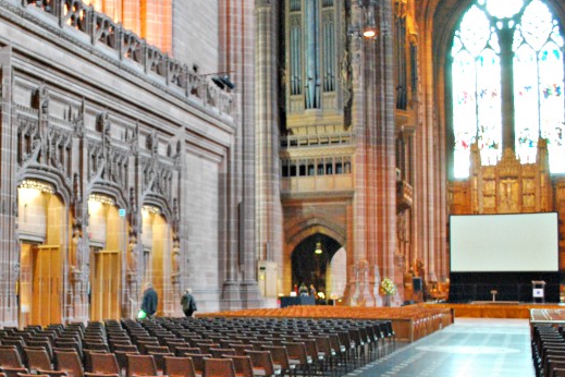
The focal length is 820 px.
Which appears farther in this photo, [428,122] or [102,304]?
[428,122]

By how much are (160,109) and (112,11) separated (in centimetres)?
392

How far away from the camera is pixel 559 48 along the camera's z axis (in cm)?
5760

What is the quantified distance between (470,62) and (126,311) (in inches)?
1694

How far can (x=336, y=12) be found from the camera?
4131 cm

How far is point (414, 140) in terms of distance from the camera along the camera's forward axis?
49441mm

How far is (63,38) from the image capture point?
20.3 metres

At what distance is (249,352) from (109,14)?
17692mm

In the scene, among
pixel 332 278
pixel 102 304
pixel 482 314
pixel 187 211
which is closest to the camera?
pixel 102 304

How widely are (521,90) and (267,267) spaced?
28.4 m

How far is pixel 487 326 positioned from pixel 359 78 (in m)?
14.9

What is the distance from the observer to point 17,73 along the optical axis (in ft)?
62.2

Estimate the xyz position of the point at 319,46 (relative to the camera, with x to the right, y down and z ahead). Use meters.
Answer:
(1.89, -7.24, 41.58)

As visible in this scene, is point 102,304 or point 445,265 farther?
point 445,265

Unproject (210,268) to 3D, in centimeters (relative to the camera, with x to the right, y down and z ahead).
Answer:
(-258, 287, 2937)

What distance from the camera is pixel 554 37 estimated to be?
5786cm

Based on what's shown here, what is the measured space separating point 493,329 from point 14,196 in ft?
58.7

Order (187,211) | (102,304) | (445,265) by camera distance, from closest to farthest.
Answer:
(102,304) → (187,211) → (445,265)

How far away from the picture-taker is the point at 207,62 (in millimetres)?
30486

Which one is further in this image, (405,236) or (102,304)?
(405,236)

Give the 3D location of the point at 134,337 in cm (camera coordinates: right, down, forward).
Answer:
(-242, 243, 1344)

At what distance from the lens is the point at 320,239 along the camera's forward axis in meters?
44.1

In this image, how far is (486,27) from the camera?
59663 mm
